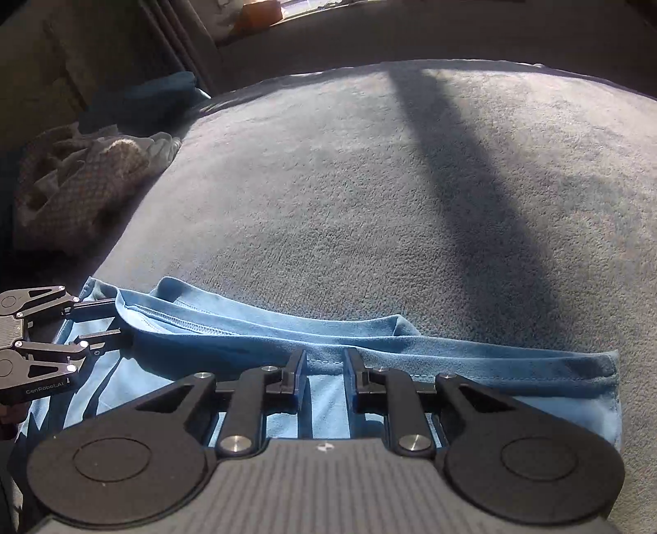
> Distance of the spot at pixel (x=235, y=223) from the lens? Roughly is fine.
11 inches.
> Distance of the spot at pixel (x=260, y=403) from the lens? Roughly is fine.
3 inches.
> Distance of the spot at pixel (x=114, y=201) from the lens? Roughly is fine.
16 inches.
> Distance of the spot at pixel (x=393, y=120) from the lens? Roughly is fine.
13 inches.
